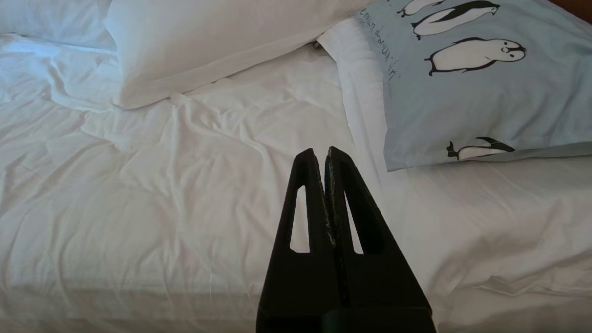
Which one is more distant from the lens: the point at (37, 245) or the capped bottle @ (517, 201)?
Capped bottle not found
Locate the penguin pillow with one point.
(482, 80)
